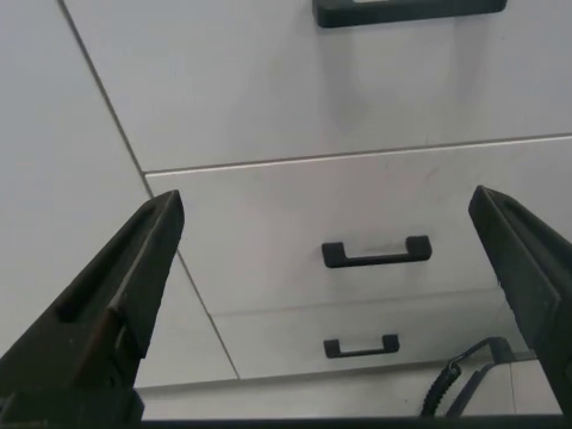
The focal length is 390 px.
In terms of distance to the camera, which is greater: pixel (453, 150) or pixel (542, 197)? pixel (542, 197)
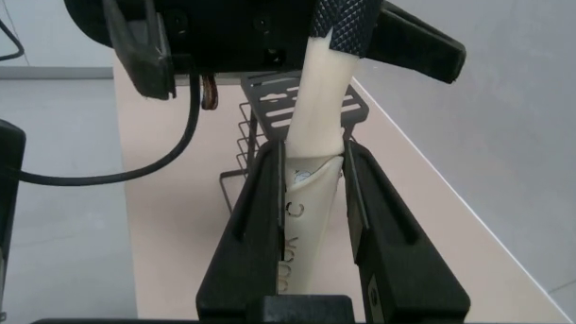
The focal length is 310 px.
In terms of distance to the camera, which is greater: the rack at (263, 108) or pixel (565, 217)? pixel (565, 217)
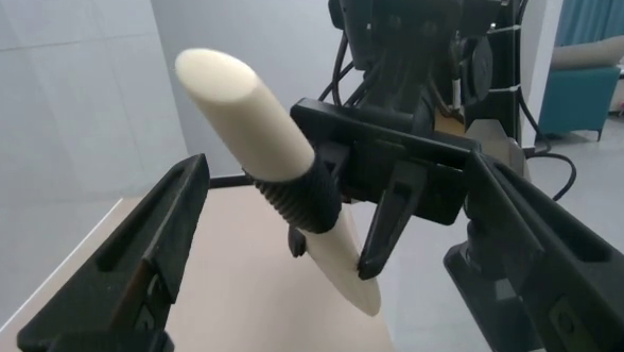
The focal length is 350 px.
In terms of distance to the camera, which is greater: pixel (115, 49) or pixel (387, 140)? pixel (115, 49)
